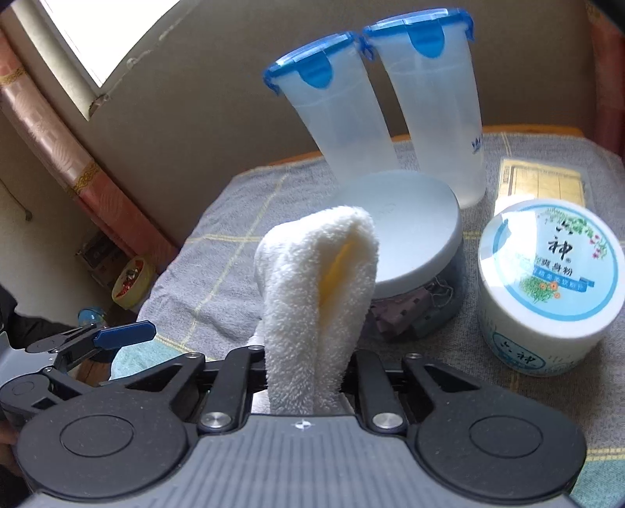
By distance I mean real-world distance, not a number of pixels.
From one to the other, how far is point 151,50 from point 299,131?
475 mm

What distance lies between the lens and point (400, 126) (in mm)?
525

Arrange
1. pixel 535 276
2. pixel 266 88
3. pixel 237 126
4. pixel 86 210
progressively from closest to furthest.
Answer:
pixel 535 276, pixel 266 88, pixel 237 126, pixel 86 210

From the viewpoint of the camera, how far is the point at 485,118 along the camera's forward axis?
1.402 feet

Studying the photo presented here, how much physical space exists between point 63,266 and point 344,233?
1.810m

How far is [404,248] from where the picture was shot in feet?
0.477

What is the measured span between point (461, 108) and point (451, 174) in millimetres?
62

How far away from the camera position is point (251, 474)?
0.041 metres

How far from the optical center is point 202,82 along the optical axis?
1.940ft

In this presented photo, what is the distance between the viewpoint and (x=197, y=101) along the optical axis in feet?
2.119

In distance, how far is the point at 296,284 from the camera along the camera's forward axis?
0.080 metres

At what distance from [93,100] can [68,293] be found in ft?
3.561

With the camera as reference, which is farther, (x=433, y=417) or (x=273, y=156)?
(x=273, y=156)

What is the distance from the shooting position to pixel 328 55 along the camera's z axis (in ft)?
0.517

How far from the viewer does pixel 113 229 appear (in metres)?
1.148

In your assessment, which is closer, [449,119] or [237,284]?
[449,119]

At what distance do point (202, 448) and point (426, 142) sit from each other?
9.49 inches

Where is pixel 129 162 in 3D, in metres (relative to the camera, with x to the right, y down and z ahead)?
(-0.688, -0.420, 0.955)

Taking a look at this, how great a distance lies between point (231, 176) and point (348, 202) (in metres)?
0.741

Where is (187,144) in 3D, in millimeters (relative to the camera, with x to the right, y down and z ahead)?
(-352, -380, 790)

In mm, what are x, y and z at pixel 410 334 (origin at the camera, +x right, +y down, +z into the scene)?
(71, 43, 179)

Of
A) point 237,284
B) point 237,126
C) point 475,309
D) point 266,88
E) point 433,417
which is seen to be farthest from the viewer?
point 237,126

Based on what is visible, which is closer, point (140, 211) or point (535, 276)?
point (535, 276)
